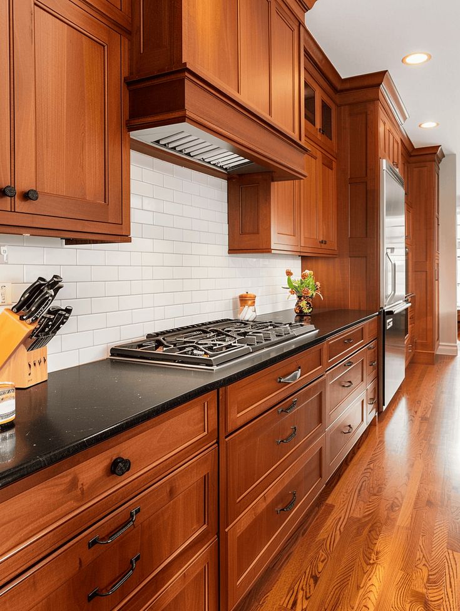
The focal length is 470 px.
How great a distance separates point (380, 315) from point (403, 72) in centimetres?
193

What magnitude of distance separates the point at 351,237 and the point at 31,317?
3.17 m

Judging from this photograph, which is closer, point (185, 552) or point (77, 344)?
point (185, 552)

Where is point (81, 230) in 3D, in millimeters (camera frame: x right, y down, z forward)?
(-436, -219, 1373)

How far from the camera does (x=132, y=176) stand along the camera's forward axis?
207 cm

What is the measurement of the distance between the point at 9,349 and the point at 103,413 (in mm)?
355

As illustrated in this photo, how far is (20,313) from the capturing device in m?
1.32

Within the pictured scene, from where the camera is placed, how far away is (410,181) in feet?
20.1

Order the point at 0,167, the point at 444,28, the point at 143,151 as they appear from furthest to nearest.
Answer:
1. the point at 444,28
2. the point at 143,151
3. the point at 0,167

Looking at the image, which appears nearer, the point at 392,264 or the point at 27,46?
the point at 27,46

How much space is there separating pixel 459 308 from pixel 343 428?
30.1ft

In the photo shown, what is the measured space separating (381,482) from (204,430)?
1.78m

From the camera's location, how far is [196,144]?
209cm

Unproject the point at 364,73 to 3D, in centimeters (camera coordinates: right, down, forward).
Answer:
(107, -184, 372)

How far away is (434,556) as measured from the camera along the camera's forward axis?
6.73ft

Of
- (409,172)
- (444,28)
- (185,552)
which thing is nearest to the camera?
(185,552)

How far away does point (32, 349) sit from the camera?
1.38 meters

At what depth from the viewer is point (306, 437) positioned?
222cm

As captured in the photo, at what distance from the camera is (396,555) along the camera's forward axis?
2.07 metres

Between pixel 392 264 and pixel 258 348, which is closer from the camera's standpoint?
pixel 258 348

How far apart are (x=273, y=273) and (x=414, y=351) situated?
137 inches

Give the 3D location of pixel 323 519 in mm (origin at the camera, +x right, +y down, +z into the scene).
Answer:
(473, 1077, 2365)

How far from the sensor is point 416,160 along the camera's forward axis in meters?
6.06
